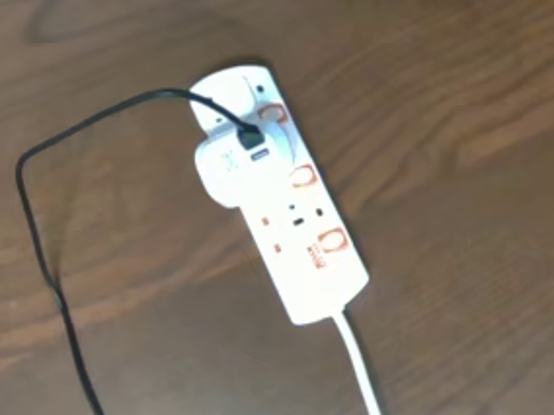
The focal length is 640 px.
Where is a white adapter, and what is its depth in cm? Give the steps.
Position in the image: (262, 178)
Endpoints: (209, 75), (331, 314)
Apparent size = √((331 − 209)² + (314 − 75)²) = 268 px
Physical size ≈ 20.8 cm
Depth = focal length × physical size / apparent size = 640 × 20.8 / 268 = 49.7 cm
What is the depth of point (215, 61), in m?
0.532
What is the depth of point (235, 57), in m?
0.532
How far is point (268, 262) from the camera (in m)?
0.475
